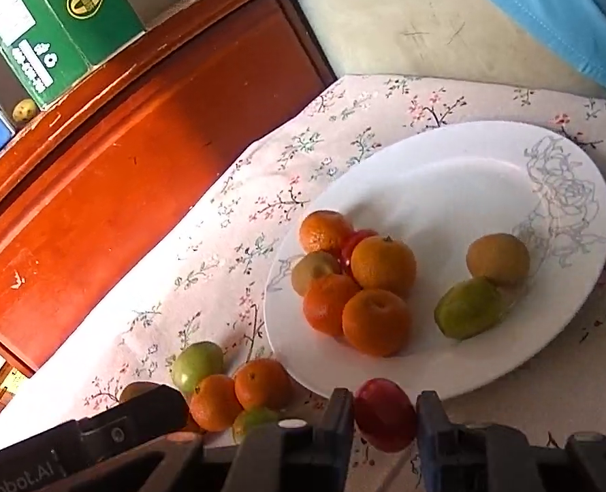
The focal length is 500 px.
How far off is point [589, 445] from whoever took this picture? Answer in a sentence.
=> Point [589, 445] lies at roughly 0.074 meters from the camera.
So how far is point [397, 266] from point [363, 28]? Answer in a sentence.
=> distance from point [397, 266] to point [363, 28] is roughly 0.292 meters
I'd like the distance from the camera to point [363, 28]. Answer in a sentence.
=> From the lens, point [363, 28] is about 0.444 meters away.
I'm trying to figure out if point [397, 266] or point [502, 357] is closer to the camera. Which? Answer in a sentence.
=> Of point [397, 266] and point [502, 357], the shallower in depth is point [502, 357].
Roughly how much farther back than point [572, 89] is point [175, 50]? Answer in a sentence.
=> The camera's distance to point [175, 50] is greater than its distance to point [572, 89] by 0.139 meters.
